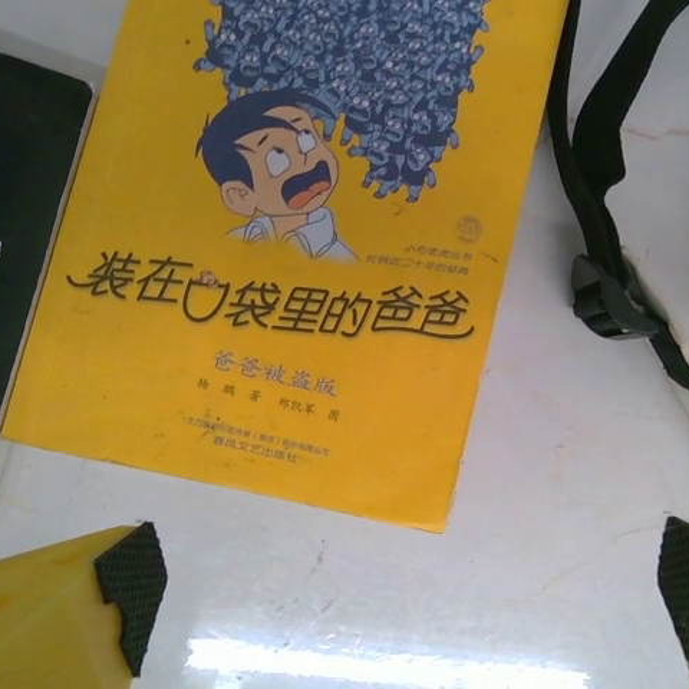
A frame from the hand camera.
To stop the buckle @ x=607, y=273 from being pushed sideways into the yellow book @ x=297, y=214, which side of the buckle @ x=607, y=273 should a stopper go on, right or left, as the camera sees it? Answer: Left
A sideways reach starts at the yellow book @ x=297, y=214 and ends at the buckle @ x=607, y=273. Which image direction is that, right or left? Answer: Right
